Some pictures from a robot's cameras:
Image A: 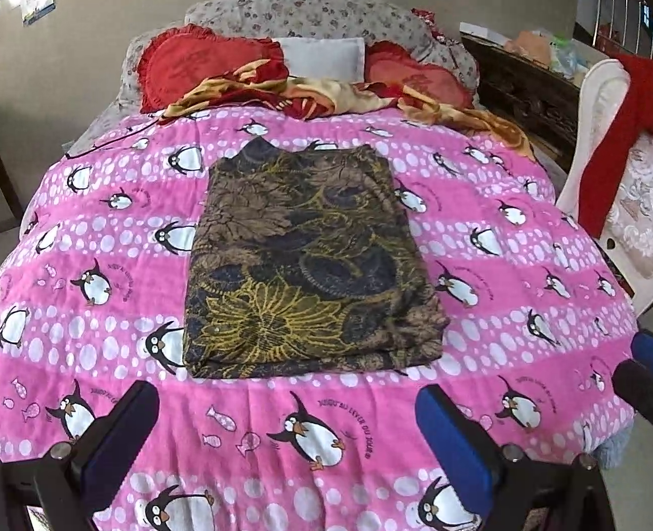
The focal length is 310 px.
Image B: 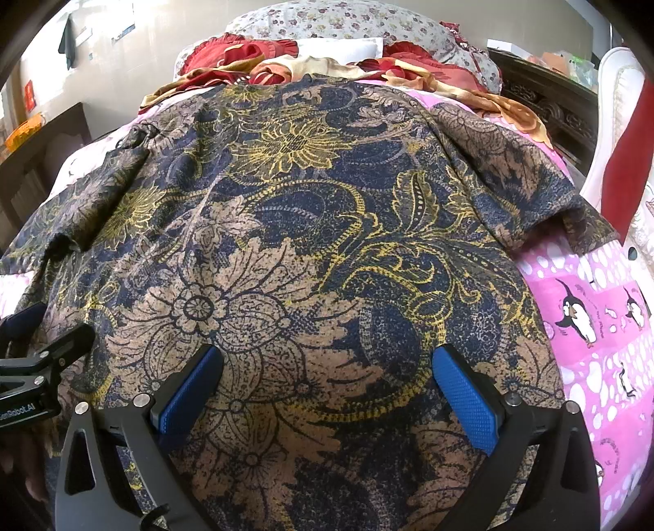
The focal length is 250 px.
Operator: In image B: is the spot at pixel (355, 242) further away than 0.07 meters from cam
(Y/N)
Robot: Y
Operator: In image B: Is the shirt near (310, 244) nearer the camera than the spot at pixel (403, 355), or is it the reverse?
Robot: spot at pixel (403, 355)
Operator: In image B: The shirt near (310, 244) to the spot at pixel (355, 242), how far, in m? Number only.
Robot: 0.024
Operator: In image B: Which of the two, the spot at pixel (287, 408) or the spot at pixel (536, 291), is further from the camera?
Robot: spot at pixel (536, 291)
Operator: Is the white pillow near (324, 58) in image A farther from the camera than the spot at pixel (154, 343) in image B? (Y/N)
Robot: Y
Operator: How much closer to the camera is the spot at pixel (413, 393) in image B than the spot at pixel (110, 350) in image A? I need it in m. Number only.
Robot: 0.120
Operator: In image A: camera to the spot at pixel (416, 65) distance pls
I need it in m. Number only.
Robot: 0.902
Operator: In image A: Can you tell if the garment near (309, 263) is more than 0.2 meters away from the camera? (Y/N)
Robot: Y
